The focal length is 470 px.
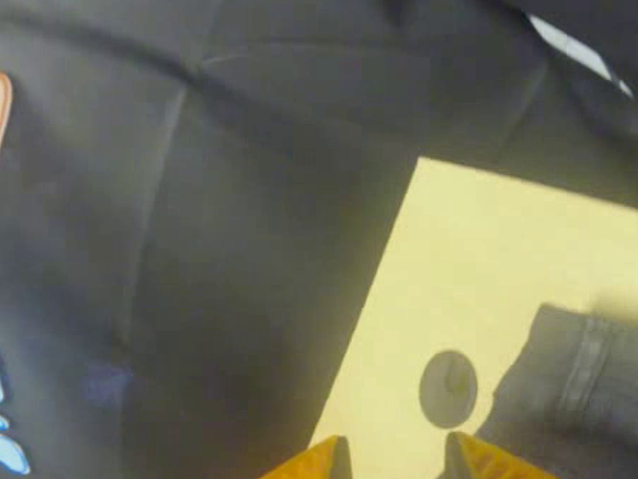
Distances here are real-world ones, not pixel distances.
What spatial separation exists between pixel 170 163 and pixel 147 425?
1.214 feet

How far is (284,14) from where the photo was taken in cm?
44.0

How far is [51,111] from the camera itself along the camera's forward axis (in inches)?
17.08

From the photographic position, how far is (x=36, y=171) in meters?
0.442

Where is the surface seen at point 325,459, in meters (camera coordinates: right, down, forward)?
(0.000, 0.071, 0.117)

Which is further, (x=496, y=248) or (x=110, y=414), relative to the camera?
(x=110, y=414)

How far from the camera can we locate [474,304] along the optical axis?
26.2 cm

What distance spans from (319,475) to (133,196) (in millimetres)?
443

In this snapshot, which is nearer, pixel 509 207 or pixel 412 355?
pixel 509 207

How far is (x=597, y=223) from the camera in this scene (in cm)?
19.1

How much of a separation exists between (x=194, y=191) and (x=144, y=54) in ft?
0.604

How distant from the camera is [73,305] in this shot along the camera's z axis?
18.49 inches

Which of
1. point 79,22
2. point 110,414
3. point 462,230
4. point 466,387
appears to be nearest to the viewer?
point 466,387

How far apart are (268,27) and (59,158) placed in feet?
0.926

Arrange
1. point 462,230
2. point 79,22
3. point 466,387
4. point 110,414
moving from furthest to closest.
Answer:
point 110,414
point 79,22
point 462,230
point 466,387

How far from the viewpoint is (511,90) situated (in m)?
0.491

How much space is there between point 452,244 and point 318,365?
1.085 feet

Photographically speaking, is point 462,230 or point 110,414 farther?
point 110,414

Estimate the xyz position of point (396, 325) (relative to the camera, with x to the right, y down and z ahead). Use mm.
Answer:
(58, 75, 340)

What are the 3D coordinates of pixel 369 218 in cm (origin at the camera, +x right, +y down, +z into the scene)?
(6.1, -2.8, 55.0)

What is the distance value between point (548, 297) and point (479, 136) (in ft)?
1.214

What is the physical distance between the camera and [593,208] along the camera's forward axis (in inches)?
7.71

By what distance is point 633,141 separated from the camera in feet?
1.827
